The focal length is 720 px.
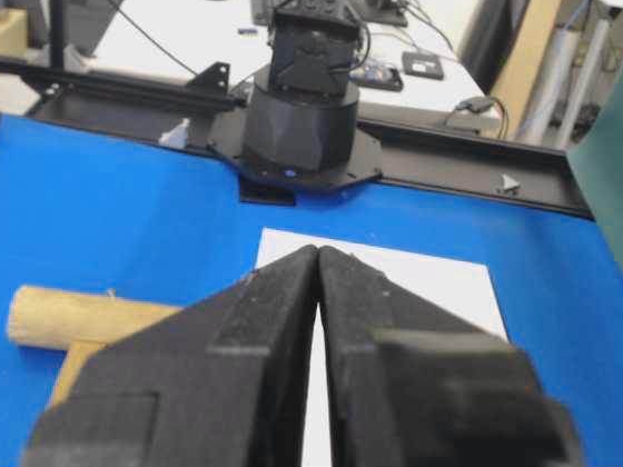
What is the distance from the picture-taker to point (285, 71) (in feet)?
2.12

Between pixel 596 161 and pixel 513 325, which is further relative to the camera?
pixel 596 161

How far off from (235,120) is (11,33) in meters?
1.87

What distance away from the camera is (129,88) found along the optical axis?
0.88 meters

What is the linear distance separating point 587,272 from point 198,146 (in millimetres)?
425

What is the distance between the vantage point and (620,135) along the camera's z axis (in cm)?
73.6

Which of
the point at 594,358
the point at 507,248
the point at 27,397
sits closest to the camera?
the point at 27,397

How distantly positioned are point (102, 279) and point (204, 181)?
0.625 feet

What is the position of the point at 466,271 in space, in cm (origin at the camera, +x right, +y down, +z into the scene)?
(14.3, 3.5, 66.3)

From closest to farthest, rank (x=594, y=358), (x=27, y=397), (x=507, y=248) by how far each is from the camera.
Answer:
(x=27, y=397), (x=594, y=358), (x=507, y=248)

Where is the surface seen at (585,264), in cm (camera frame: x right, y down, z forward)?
(27.0, 3.0, 70.7)

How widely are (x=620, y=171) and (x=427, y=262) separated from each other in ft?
0.76

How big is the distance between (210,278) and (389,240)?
0.610ft

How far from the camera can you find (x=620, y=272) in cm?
70.1

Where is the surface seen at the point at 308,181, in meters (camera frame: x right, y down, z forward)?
(-0.003, -0.050, 0.699)

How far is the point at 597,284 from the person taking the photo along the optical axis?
2.224ft

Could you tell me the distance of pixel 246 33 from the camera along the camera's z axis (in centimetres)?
120.5

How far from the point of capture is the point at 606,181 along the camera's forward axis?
2.454ft

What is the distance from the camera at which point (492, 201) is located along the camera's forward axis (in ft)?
2.59

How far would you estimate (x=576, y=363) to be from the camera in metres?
0.57

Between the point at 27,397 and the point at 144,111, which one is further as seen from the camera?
the point at 144,111

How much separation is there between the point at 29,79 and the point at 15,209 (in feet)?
0.97
